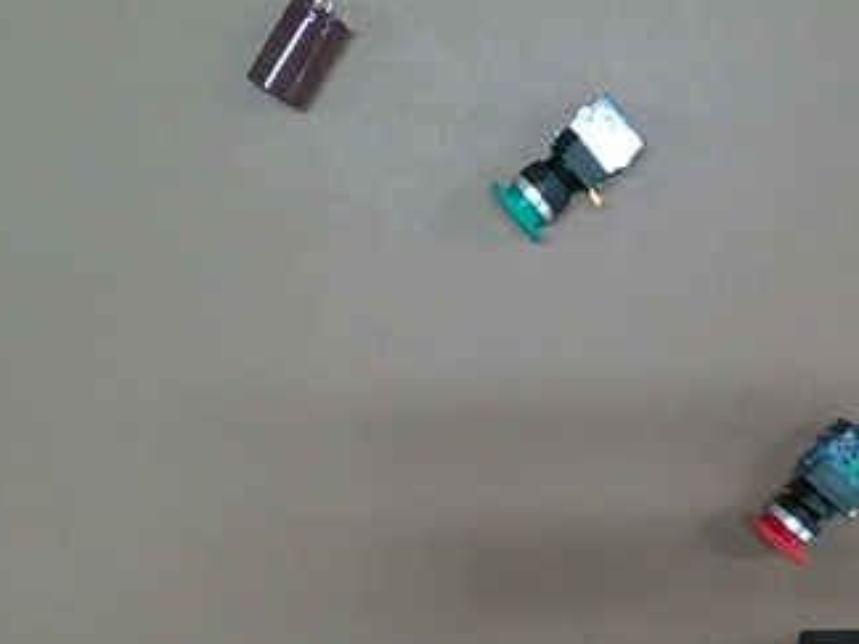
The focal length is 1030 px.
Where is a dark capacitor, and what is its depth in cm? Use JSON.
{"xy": [306, 41], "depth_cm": 51.7}
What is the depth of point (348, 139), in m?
0.548
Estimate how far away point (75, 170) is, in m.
0.551
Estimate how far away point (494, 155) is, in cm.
54.9
